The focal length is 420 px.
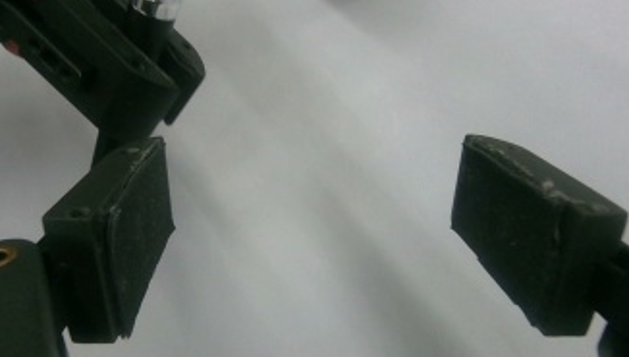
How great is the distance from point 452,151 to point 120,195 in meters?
0.140

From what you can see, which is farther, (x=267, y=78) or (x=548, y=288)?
(x=267, y=78)

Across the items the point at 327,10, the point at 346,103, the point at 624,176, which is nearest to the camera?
the point at 624,176

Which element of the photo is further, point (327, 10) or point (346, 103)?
point (327, 10)

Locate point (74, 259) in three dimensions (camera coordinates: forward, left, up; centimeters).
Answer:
(6.5, 3.9, -1.3)

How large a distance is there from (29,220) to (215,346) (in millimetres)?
117

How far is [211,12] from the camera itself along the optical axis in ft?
0.797

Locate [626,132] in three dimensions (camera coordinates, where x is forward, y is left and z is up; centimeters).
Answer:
(17.0, -11.9, 1.8)

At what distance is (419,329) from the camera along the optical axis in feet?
0.482

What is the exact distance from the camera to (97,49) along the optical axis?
9.9 cm

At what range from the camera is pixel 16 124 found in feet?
0.744

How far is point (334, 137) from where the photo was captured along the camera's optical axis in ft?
0.618

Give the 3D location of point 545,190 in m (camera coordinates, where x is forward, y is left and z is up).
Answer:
(0.077, -0.040, -0.002)

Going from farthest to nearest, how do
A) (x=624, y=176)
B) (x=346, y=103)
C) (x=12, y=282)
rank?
(x=346, y=103) → (x=624, y=176) → (x=12, y=282)

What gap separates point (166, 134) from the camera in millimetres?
205

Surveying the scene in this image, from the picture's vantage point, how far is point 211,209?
0.181 metres

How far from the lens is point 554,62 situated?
190 mm

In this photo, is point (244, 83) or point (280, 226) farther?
point (244, 83)

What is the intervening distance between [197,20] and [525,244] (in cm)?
22.1

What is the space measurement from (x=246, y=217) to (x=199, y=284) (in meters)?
0.033

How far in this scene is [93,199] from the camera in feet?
0.225

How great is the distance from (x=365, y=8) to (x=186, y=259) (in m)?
0.156

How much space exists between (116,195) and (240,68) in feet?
0.524
